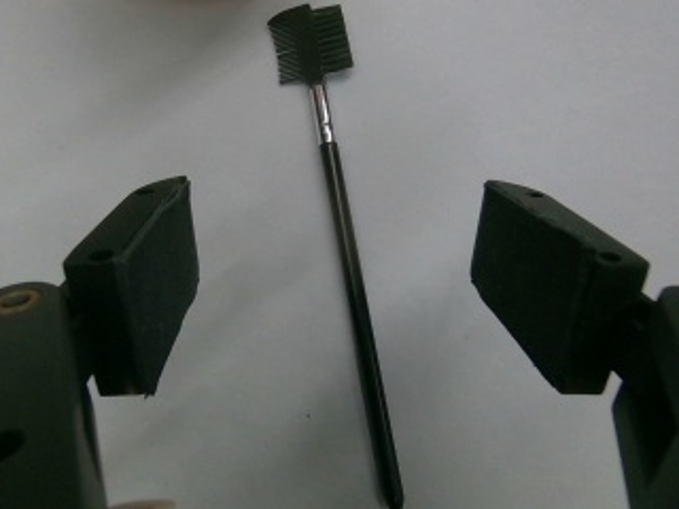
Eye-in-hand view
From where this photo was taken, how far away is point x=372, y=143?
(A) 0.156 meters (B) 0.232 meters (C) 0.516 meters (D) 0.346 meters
A

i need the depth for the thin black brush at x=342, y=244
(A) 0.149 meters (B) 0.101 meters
A

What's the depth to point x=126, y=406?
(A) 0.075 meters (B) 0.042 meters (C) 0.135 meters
C

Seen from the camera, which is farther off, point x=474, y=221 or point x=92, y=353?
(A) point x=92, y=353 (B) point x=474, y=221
B

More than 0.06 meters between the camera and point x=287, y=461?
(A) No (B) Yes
B

